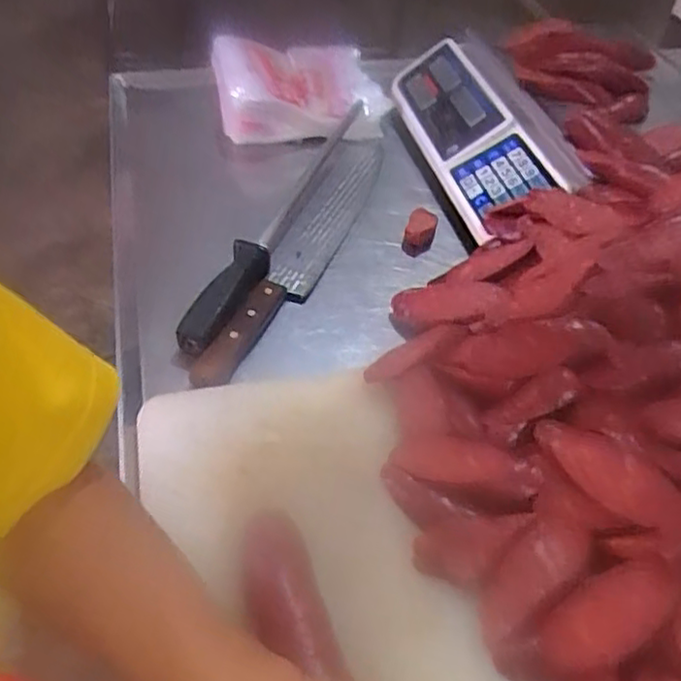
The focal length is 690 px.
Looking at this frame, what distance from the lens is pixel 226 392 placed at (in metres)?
0.519

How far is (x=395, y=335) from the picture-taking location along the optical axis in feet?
1.937

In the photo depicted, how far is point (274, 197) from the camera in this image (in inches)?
28.58

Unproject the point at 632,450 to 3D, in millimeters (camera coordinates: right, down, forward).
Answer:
(177, 67, 417)

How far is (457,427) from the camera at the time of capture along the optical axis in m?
0.492

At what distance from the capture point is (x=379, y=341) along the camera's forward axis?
23.17 inches

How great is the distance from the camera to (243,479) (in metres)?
0.464

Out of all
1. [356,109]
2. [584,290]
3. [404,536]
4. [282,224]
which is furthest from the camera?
[356,109]

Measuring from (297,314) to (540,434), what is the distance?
24.7 cm

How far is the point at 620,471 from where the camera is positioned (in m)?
0.414

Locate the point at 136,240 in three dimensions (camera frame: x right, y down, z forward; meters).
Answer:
(-0.229, -0.113, 0.773)

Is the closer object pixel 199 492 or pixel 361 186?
pixel 199 492

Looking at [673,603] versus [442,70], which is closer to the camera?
[673,603]

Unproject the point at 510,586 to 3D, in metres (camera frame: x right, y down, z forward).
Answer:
(0.100, 0.144, 0.403)

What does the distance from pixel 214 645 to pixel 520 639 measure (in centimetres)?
18.5

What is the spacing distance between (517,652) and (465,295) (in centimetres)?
28.7

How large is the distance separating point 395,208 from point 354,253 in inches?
3.26

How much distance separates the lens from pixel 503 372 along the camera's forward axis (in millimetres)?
495

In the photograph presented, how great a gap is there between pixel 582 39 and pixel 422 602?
638 millimetres

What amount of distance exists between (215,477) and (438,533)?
0.153 meters

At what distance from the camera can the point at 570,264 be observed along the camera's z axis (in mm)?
540

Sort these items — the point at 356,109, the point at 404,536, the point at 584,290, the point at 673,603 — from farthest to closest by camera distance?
the point at 356,109 > the point at 584,290 > the point at 404,536 > the point at 673,603

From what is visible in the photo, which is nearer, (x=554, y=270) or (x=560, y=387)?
(x=560, y=387)
